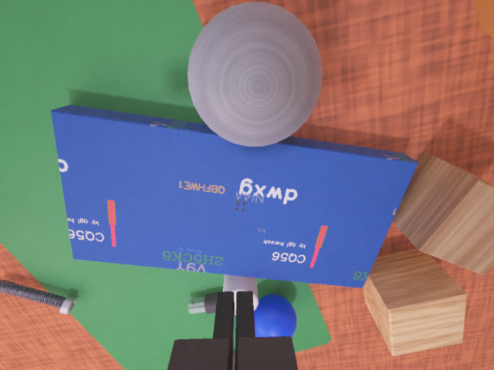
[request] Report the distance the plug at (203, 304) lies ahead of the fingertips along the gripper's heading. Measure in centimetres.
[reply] approx. 9.8 centimetres
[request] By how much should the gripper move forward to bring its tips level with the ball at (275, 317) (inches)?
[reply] approx. 3.0 inches
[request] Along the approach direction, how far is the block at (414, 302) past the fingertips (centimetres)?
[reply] approx. 5.7 centimetres
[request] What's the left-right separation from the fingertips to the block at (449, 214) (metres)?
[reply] right: 0.122 metres
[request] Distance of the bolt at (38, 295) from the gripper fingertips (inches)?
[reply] approx. 8.6 inches
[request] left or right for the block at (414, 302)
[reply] right
